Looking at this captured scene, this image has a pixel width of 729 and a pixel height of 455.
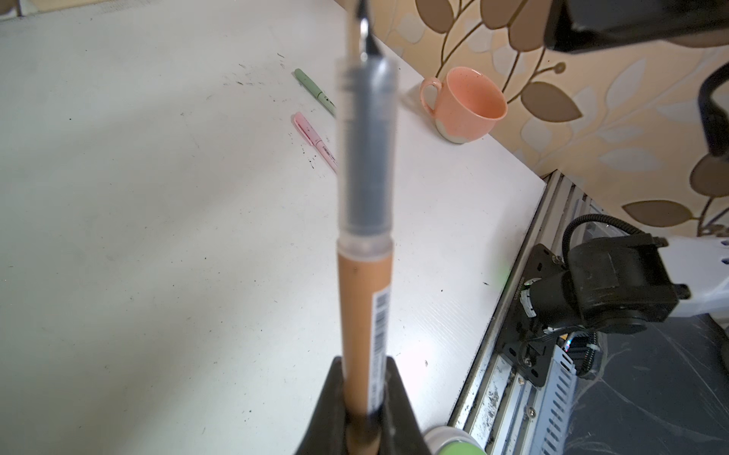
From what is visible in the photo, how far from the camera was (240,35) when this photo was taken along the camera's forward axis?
1.404 ft

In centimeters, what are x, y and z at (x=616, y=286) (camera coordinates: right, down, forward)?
(25.3, 5.6, 25.4)

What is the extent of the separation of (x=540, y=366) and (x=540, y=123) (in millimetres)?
430

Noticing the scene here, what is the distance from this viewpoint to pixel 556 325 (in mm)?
324

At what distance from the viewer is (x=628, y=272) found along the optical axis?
0.252 m

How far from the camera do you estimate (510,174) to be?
482 mm

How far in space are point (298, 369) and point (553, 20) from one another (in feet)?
0.959

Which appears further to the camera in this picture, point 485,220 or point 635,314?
point 485,220

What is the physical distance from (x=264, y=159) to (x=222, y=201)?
0.077 m

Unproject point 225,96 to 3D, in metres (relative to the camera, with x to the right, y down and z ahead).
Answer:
(-0.200, -0.176, 0.366)

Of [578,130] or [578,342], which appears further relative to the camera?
[578,130]

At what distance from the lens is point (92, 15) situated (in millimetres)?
359

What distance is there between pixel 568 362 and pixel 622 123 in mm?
392

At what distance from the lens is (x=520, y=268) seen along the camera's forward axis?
393 mm

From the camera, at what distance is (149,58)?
14.04 inches

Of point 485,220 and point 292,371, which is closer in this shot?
point 292,371

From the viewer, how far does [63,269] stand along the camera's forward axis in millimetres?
234
